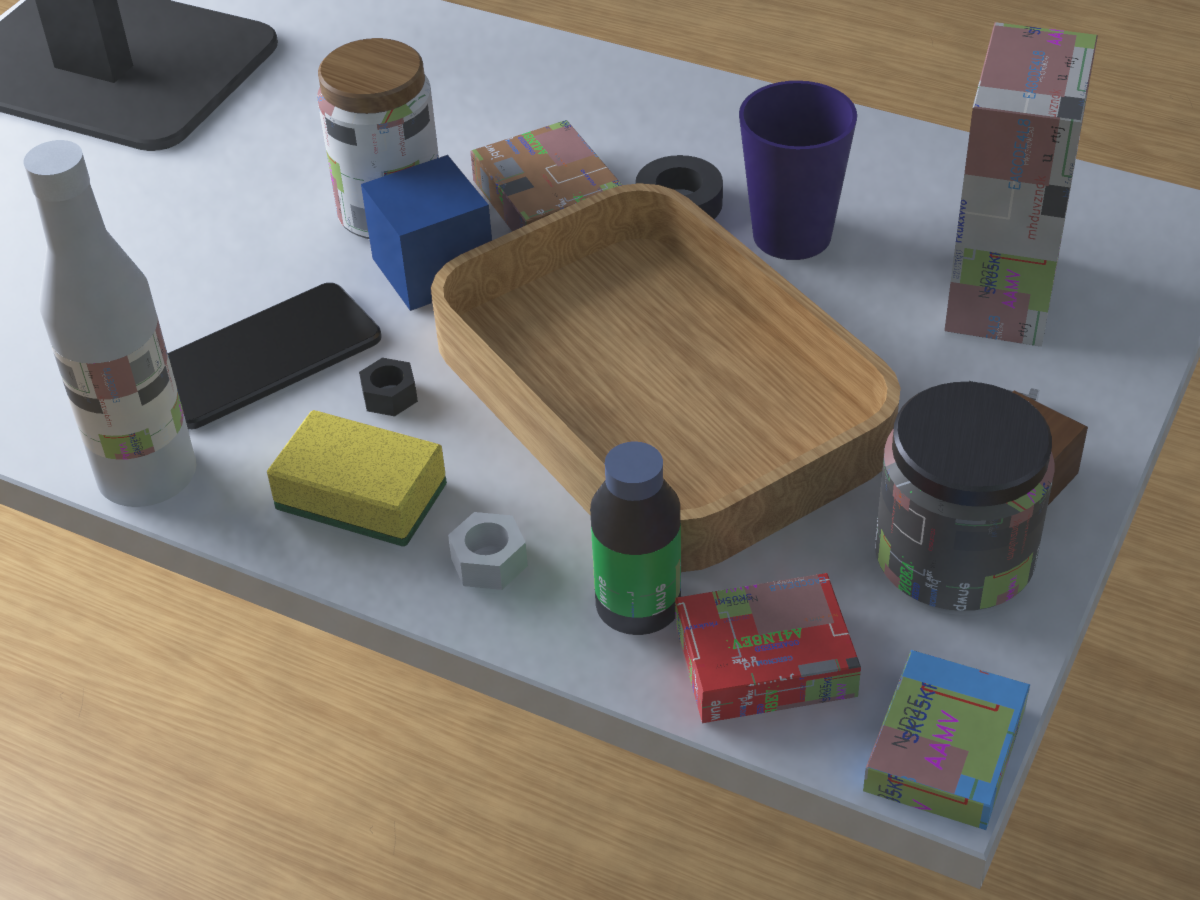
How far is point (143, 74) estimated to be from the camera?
140.6cm

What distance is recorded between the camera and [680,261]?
1.240 m

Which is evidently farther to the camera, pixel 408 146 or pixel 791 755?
pixel 408 146

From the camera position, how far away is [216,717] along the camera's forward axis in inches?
72.66

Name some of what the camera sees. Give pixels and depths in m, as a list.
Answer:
- tray (667, 364): 1.169 m
- cup (795, 174): 1.180 m

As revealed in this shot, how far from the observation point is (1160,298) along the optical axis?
1.201 meters

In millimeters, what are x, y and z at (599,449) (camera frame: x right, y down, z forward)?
(0, 0, 1118)

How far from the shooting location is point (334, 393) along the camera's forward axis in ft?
3.824

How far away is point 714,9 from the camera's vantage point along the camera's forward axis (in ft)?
8.921

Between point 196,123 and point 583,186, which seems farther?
point 196,123

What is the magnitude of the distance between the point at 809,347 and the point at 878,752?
1.016 feet

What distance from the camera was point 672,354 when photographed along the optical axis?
117.5cm

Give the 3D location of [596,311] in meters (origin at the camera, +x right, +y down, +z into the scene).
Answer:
(-0.002, -0.090, 1.207)

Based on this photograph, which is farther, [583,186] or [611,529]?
[583,186]

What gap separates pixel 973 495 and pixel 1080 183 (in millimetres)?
415

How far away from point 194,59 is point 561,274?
0.383m

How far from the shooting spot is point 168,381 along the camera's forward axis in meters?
1.065

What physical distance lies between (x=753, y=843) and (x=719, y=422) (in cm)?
70.6
